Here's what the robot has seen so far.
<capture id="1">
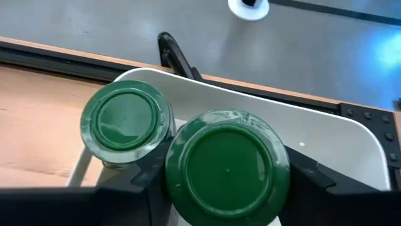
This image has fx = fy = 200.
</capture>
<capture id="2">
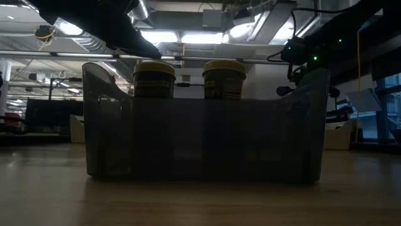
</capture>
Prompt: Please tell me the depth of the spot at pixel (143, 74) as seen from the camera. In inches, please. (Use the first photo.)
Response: About 6.1 in

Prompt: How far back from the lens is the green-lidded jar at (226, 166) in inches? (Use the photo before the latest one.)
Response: About 2.8 in

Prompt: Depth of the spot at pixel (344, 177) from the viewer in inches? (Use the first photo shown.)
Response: About 2.5 in

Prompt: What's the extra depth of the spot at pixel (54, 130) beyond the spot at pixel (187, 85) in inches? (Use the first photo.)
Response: About 1.5 in

